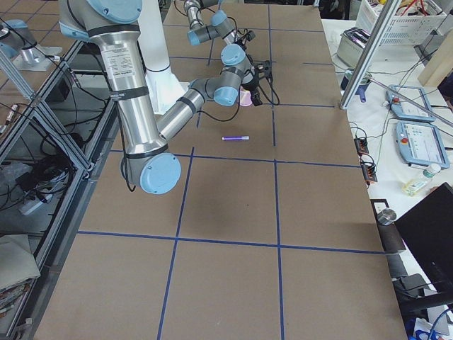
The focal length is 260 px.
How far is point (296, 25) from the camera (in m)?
1.967
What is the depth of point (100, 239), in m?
1.023
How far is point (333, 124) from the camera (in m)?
1.384
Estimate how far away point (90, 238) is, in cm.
102.5
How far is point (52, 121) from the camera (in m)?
1.700
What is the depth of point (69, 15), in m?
0.616
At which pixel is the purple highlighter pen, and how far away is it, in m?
(240, 138), 1.318 m
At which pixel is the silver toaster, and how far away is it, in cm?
(352, 42), 174.6 cm
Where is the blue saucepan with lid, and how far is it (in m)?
(367, 78), 1.630 m
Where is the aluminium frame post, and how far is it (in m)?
(374, 48), 1.134 m
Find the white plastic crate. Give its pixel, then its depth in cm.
(412, 22), 184.3 cm
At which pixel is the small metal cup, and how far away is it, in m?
(387, 217), 1.095 m
